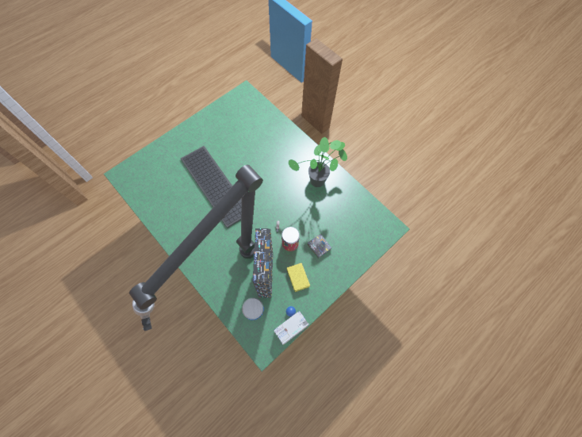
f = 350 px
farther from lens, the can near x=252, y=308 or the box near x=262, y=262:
The can.
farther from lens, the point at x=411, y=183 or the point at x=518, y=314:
The point at x=411, y=183.
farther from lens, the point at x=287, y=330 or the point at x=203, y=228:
The point at x=287, y=330.
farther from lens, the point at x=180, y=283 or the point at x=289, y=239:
The point at x=180, y=283.
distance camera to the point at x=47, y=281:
2.1 meters.
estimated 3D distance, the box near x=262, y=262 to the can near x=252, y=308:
0.3 meters.
